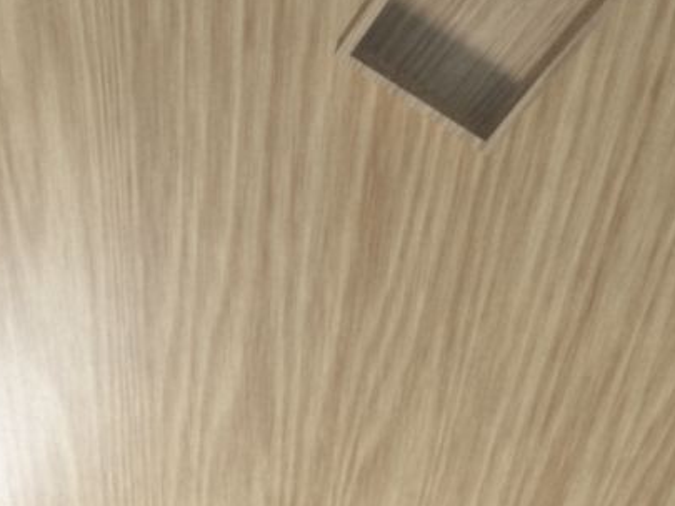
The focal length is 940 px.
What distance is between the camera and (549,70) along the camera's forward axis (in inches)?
14.53

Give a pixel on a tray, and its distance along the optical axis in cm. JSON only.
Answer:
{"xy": [479, 35], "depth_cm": 37.9}

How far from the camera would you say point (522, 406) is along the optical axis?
505mm

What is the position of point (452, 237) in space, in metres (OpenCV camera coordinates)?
(0.055, -0.008, 0.443)

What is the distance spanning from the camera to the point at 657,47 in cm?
37.6

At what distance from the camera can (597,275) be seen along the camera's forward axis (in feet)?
1.47

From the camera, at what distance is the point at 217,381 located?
1.698 ft

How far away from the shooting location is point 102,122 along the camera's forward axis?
42.7 cm

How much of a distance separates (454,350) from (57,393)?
224mm

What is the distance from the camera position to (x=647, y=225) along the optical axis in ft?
1.40

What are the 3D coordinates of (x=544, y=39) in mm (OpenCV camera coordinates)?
(84, -87, 377)

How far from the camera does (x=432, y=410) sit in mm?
514
